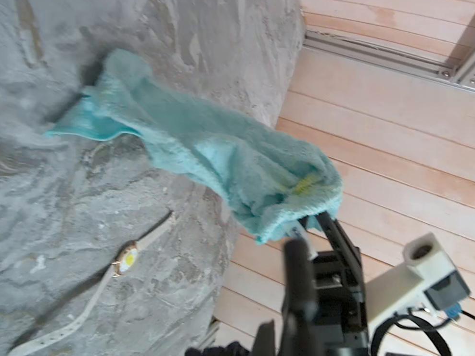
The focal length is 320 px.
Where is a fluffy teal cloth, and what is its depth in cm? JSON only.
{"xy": [274, 177], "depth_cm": 26.6}
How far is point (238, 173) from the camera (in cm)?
26.4
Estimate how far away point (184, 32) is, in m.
0.33
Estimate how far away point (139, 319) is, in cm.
42.9
